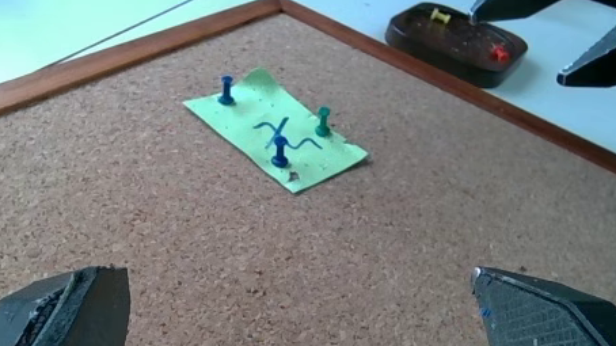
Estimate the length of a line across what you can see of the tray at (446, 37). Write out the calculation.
True span ≈ 8.9 cm
Endpoints: (396, 15), (515, 68)
Apparent span = √((515 − 396)² + (68 − 15)²) = 130 px
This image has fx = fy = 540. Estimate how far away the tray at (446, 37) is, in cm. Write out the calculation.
Depth = focal length × true span ÷ apparent span = 540 × 8.9 ÷ 130 = 37.0 cm
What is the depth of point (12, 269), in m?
0.173
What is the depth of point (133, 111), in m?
0.247
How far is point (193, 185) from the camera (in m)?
0.218
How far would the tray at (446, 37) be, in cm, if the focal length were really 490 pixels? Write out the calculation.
Depth = focal length × true span ÷ apparent span = 490 × 8.9 ÷ 130 = 33.5 cm
